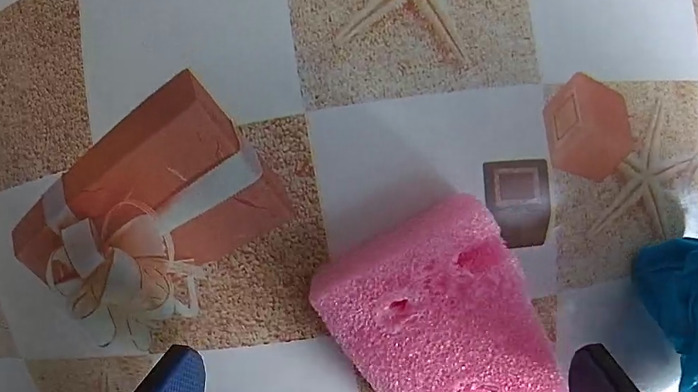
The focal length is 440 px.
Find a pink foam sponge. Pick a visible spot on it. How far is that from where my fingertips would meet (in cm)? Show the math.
Where the fingertips would meet: pixel (385, 338), depth ≈ 13.1 cm
Pink foam sponge: pixel (430, 309), depth ≈ 10.1 cm
Ahead = object depth - fingertip depth = 10.1 - 13.1 = -3.0 cm
Right of the fingertips ≈ 1.1 cm
Down from the fingertips ≈ -1.5 cm
Total distance = √(ahead² + right² + down²) = √((-3.0)² + 1.1² + (-1.5)²) = 3.5 cm
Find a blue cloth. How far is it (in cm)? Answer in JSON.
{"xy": [694, 286], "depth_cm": 10.7}
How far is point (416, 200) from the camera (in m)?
0.117
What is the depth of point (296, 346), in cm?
12.4
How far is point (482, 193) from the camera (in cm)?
11.7
